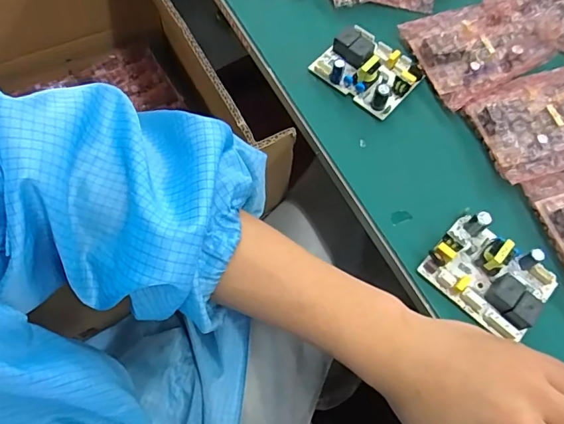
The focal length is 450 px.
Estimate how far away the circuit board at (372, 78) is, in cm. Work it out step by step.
Opposite edges: (333, 38), (411, 92)
True span ≈ 8.0 cm
Span in the image = sqrt((411 - 333)^2 + (92 - 38)^2) = 95 px
Depth = focal length * true span / span in the image = 450 * 8.0 / 95 = 37.9 cm
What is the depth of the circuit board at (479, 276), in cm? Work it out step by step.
Opposite edges: (445, 232), (541, 311)
True span ≈ 8.5 cm
Span in the image = sqrt((541 - 445)^2 + (311 - 232)^2) = 124 px
Depth = focal length * true span / span in the image = 450 * 8.5 / 124 = 30.8 cm
